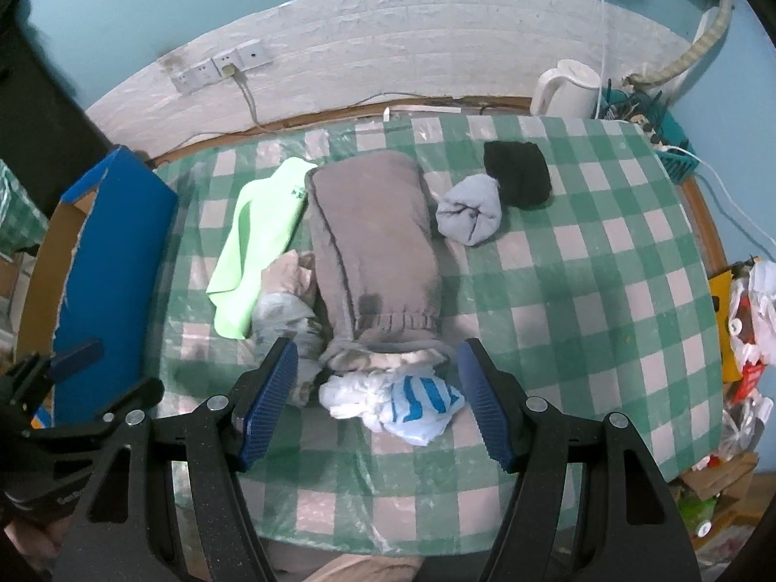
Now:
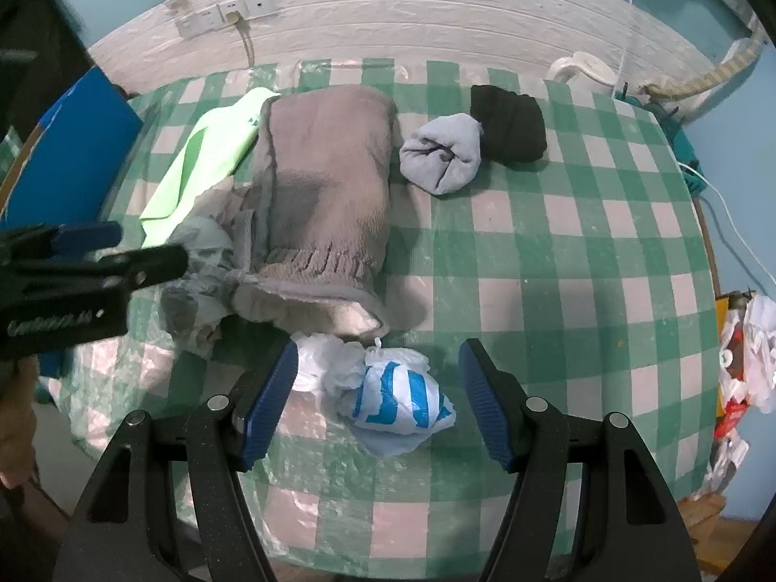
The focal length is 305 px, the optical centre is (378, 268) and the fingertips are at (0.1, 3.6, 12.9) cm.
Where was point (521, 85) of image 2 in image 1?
[522, 128]
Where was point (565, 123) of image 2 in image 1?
[563, 156]
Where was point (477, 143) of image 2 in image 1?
[497, 200]
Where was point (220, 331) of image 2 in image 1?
[314, 384]
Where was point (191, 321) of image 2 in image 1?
[293, 381]
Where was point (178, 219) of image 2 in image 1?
[249, 292]
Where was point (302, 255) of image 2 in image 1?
[384, 318]
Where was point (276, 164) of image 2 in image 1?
[334, 237]
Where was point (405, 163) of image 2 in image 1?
[441, 223]
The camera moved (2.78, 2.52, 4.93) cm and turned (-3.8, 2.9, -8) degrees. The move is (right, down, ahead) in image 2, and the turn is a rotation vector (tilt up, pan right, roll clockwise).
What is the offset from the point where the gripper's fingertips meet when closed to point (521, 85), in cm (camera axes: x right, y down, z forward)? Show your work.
Same point in image 1: (522, 128)
Lens distortion: too large to triangulate
Depth: about 22.7 cm
Right of the camera: about 13.5 cm
Down from the camera: about -17.4 cm
Offset = (right, down, depth) - fingertips = (13.5, -17.4, 22.7) - (0.1, 3.6, 12.9) = (13.4, -21.0, 9.8) cm
Between the fingers? no
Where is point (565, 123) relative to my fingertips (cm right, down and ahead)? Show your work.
Same point in image 1: (563, 156)
Lens distortion: too large to triangulate
Depth: about 22.2 cm
Right of the camera: about 17.5 cm
Down from the camera: about -13.6 cm
Offset = (right, down, depth) - fingertips = (17.5, -13.6, 22.2) - (0.1, 3.6, 12.9) = (17.4, -17.2, 9.3) cm
Between the fingers? no
